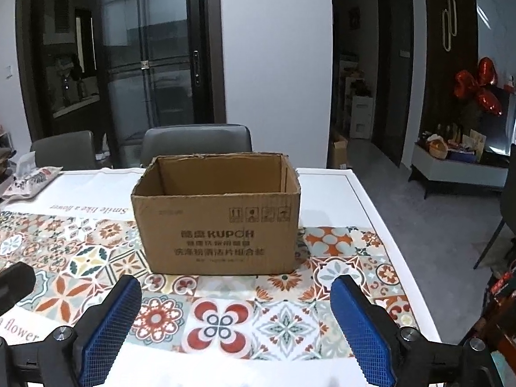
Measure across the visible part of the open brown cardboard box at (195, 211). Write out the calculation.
True size ≈ 23.2 cm
Endpoints: (133, 211), (299, 211)
Size in the image = 299 - 133 = 166 px
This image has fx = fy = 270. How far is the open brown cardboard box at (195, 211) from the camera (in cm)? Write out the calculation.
Depth = focal length · true size / size in the image = 270 · 23.2 / 166 = 37.7 cm
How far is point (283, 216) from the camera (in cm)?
36.5
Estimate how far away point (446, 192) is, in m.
2.070
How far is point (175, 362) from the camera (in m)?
0.297
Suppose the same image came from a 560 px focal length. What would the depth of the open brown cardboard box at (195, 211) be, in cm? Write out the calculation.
Depth = focal length · true size / size in the image = 560 · 23.2 / 166 = 78.3 cm
